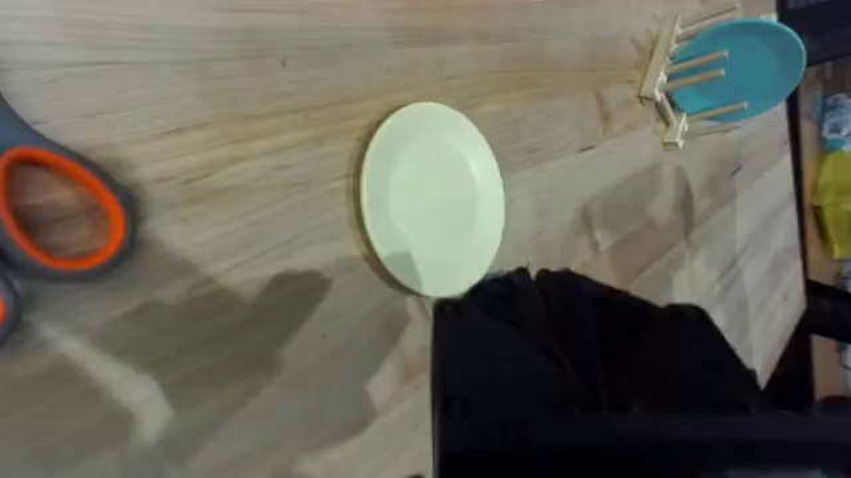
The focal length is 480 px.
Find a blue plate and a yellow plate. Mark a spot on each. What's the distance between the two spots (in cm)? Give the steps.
Blue plate: pixel (763, 65), depth: about 46.5 cm
Yellow plate: pixel (432, 199), depth: about 29.2 cm
Gap across the image: about 35.3 cm
Depth gap = 46.5 - 29.2 = 17.3 cm
Distance = sqrt(gap across the image^2 + depth gap^2) = sqrt(35.3^2 + 17.3^2) = 39.3 cm
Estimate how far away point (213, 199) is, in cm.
20.8
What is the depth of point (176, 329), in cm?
19.5
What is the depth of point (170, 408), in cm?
19.2
